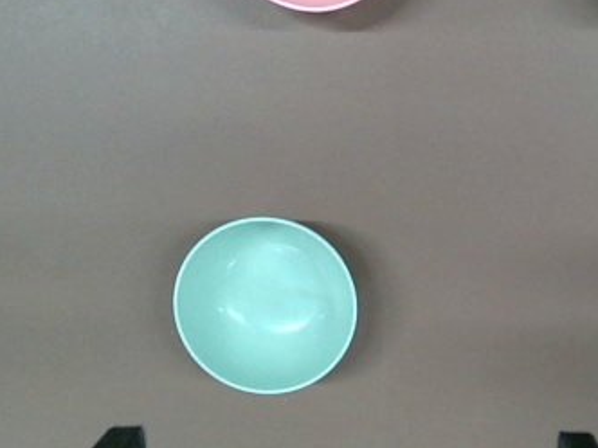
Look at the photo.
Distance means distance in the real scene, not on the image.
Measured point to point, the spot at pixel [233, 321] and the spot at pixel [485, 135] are 24.9 centimetres apart.
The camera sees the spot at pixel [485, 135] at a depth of 52.7 centimetres.
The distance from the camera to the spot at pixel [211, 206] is 57.3 centimetres.
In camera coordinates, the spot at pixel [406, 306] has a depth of 56.4 centimetres.
